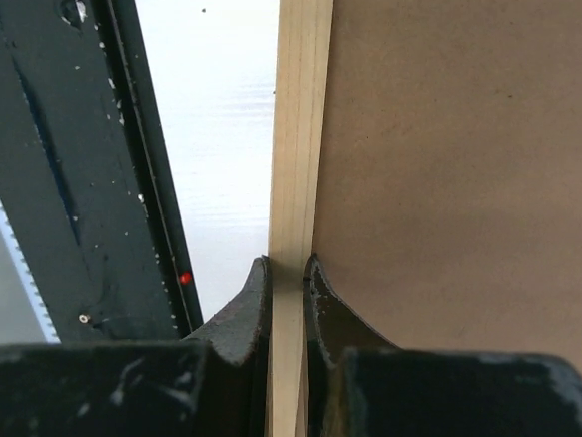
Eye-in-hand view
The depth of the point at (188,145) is 260 millimetres.
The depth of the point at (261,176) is 259 millimetres.
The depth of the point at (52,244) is 307 millimetres.
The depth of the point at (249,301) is 101 millimetres.
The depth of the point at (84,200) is 289 millimetres.
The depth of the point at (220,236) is 284 millimetres.
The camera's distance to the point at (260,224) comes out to 274 millimetres.
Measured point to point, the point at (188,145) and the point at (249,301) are 183 millimetres apart.
